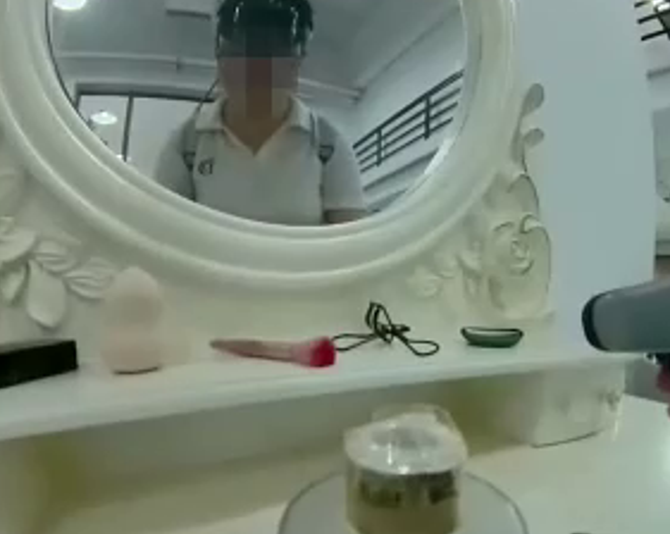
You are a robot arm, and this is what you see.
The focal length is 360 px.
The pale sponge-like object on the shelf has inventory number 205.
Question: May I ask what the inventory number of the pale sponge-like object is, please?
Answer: Its inventory number is 205.

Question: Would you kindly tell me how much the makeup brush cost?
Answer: Sorry, the photo can't show its price.

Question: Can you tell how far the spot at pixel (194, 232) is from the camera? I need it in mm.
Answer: about 258mm

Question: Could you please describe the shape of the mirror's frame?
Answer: The visible part of the mirror's frame is curved, like a round or oval shape.

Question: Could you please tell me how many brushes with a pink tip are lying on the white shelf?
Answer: There is one brush with a pink tip on the shelf.

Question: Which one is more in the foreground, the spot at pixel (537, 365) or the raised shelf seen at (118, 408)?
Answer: the raised shelf seen at (118, 408)

